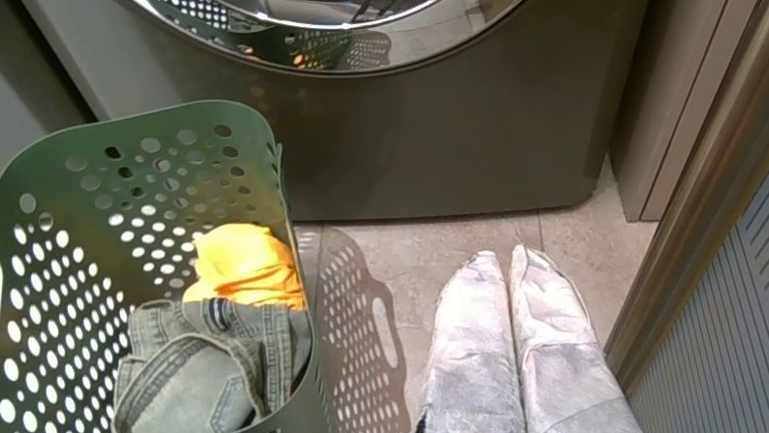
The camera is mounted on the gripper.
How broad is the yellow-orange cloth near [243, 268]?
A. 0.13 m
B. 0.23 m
A. 0.13 m
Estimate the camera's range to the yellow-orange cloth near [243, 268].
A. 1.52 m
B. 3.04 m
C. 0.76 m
C. 0.76 m
